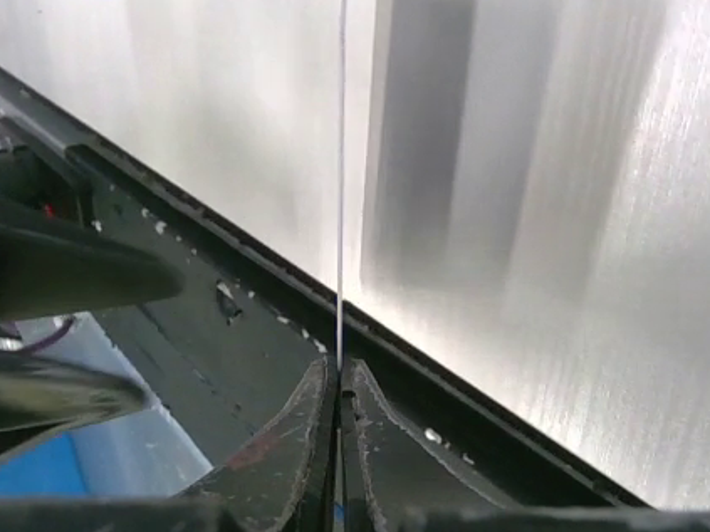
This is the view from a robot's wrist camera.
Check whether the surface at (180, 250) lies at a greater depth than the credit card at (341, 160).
yep
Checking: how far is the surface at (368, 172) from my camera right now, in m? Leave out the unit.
0.179
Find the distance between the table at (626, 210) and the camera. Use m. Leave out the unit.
0.121
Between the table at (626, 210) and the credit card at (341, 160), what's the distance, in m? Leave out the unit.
0.087
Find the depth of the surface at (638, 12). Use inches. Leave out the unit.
4.3
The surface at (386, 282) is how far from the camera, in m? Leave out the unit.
0.185
